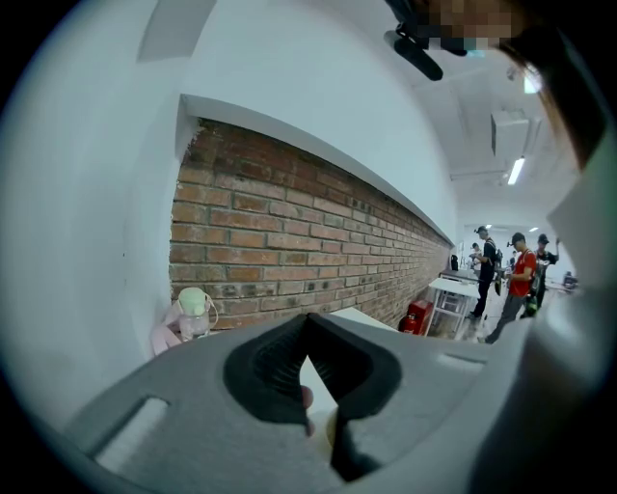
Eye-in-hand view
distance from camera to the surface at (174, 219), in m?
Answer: ~0.325 meters
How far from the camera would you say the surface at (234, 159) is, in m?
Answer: ~0.399 meters
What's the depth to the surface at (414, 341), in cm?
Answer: ~6.1 centimeters
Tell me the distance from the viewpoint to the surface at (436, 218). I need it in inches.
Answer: ~50.7 inches
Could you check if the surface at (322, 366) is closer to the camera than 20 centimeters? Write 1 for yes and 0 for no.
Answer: 1
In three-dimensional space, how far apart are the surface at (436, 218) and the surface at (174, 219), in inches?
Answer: ~80.5 inches
